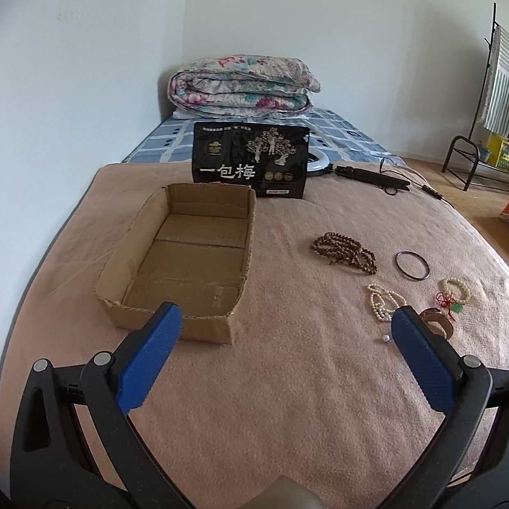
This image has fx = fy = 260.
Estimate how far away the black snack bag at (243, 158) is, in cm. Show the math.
Actual span ~ 23.3 cm
Opposite edges: (192, 155), (307, 163)
Span in pixels = sqrt((307 - 192)**2 + (163 - 155)**2) = 115 px
Depth = focal length * actual span / span in pixels = 260 * 23.3 / 115 = 52.7 cm
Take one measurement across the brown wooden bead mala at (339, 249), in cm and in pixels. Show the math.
Actual span ~ 10.9 cm
Opposite edges: (312, 242), (375, 259)
Span in pixels = sqrt((375 - 312)**2 + (259 - 242)**2) = 65 px
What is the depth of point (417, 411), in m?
0.205
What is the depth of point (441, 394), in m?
0.062
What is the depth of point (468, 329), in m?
0.298
